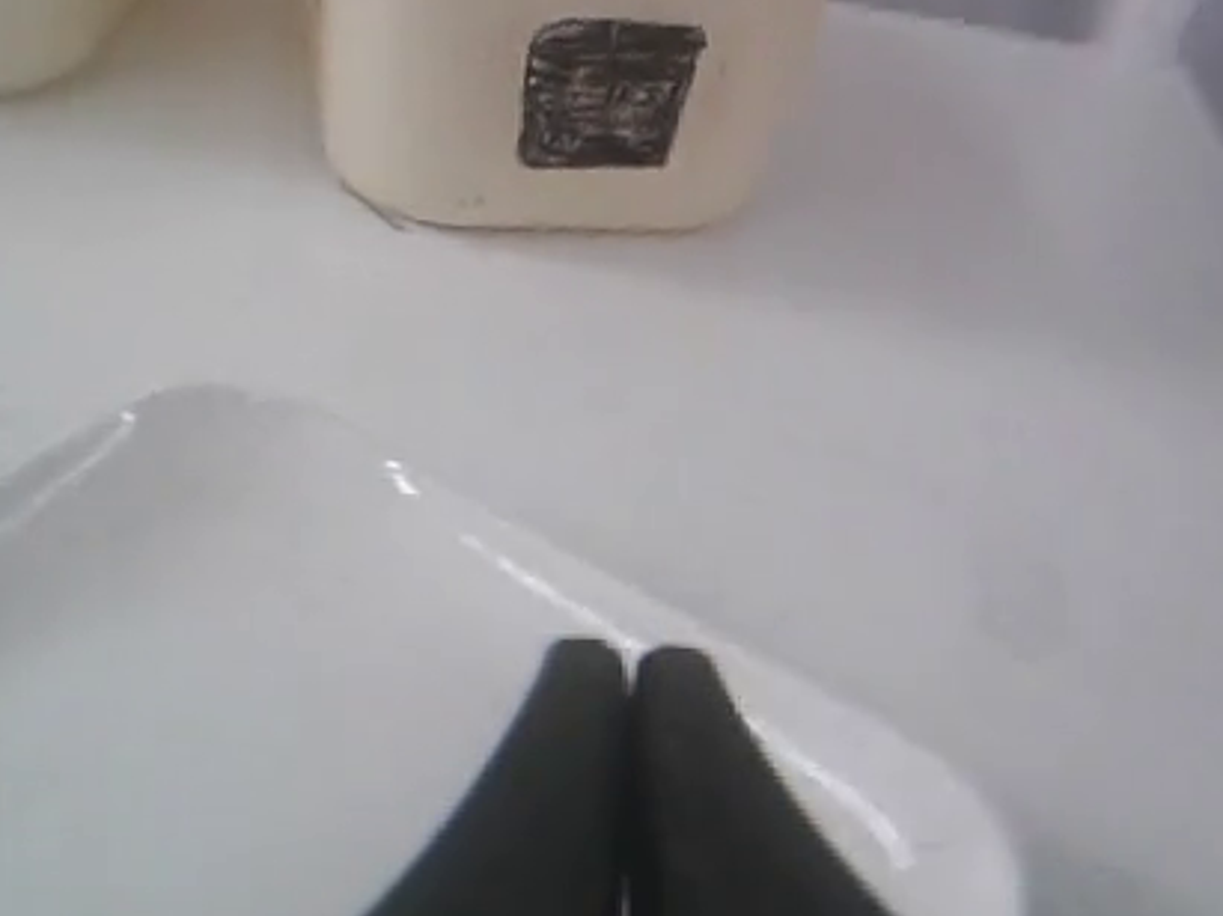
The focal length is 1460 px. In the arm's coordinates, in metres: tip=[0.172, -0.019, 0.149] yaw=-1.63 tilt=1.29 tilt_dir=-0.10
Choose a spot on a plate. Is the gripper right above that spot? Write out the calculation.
Plate: at (129, 798)
Spot straight below the gripper: below the picture
Gap right in the picture ≈ -0.074 m
Gap up in the picture ≈ 0.114 m
Picture right, in the arm's axes = (cos(yaw), sin(yaw)) = (cos(-1.63), sin(-1.63)) = (-0.059, -0.998)
Picture up, in the arm's axes = (-sin(yaw), cos(yaw)) = (0.998, -0.059)
Move = gap right · picture right + gap up · picture up = -0.074 · (-0.059, -0.998) + 0.114 · (0.998, -0.059) = (0.118, 0.067) m
New position = tip + move = (0.172, -0.019) + (0.118, 0.067) = (0.290, 0.048) m
Distance to move = √(0.118² + 0.067²) = 0.136 m
Lined up (within 0.02 m)? 0.136 ≥ 0.02, so no
